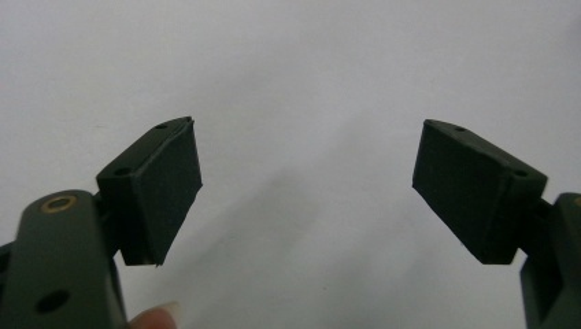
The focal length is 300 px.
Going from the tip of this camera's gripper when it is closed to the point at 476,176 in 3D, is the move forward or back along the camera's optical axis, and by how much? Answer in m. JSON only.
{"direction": "back", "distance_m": 0.029}

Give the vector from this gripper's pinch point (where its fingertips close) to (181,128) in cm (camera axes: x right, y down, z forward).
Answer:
(-3.9, -0.7, -1.5)

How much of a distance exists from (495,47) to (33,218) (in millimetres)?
221

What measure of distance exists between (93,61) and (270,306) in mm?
159

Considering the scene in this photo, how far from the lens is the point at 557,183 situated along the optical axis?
0.14 metres

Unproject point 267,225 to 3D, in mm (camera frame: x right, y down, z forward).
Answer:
(-10, 27, 132)

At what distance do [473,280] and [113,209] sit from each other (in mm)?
137

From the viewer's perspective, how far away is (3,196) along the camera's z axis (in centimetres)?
13.4

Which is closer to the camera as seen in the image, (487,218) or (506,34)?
(487,218)

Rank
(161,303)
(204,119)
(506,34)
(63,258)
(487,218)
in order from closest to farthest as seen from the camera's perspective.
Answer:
(63,258)
(487,218)
(161,303)
(204,119)
(506,34)

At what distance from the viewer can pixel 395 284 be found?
0.12 metres

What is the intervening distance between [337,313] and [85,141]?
14.2cm

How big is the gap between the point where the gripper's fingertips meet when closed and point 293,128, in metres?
0.04

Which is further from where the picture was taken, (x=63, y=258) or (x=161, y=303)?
(x=161, y=303)

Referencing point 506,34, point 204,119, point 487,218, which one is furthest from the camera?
point 506,34

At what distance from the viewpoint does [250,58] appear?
0.546 feet

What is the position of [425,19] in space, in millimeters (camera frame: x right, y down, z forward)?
(82, -88, 179)

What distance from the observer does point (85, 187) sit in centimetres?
13.7

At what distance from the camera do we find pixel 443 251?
12.9 cm

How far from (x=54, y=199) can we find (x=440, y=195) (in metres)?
0.11

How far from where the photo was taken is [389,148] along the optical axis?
0.482 feet

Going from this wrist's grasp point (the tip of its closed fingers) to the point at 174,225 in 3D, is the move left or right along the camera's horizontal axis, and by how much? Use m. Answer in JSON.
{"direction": "left", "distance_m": 0.039}

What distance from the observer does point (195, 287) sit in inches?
4.81

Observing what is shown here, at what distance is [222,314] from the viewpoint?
11.8 cm

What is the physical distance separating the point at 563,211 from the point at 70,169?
0.18 m

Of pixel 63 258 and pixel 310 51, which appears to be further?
pixel 310 51

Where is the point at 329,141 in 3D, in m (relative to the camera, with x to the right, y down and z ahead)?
(0.019, -0.011, 0.148)
